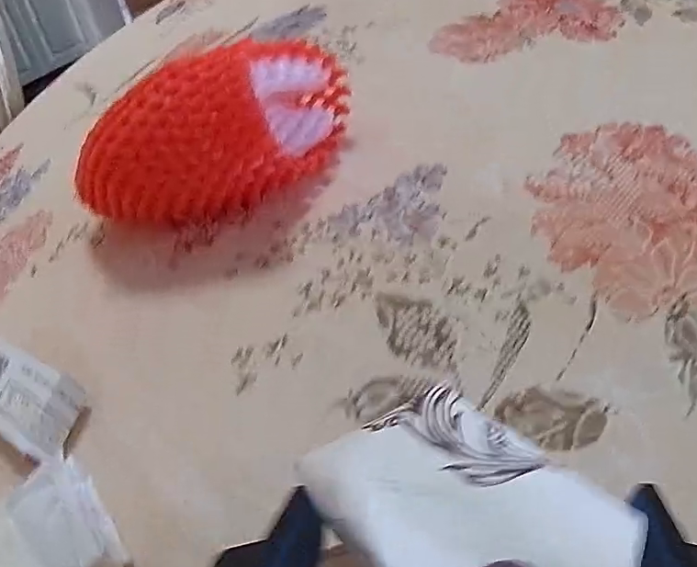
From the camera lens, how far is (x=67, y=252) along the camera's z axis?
260 millimetres

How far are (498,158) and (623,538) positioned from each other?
0.18 metres

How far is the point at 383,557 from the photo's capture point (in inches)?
3.17

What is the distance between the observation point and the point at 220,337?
0.20 meters

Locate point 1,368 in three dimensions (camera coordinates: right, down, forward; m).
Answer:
(-0.140, 0.027, 0.193)

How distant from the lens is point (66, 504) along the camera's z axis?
0.438 ft

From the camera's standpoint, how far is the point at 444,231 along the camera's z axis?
0.673 ft

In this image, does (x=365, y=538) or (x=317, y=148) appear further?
(x=317, y=148)

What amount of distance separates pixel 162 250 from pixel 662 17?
334mm

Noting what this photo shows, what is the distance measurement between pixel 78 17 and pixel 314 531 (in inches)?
130.49

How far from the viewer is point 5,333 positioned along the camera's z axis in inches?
9.22

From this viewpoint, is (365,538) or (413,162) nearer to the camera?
(365,538)

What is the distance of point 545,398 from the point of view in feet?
0.49

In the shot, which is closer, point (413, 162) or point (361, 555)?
point (361, 555)

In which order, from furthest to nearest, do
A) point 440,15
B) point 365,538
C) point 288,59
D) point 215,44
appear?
point 215,44
point 440,15
point 288,59
point 365,538

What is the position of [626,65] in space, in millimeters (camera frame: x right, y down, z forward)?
(144, -125, 267)

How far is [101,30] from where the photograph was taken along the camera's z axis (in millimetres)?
2777

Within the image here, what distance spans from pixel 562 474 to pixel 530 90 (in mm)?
224

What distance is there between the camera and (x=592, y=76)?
263mm

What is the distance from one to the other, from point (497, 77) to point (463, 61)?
2.9 centimetres

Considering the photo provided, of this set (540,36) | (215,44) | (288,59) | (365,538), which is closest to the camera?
(365,538)

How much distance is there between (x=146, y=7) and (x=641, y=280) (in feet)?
13.67

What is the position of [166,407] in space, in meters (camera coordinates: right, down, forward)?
(-0.062, 0.039, 0.181)
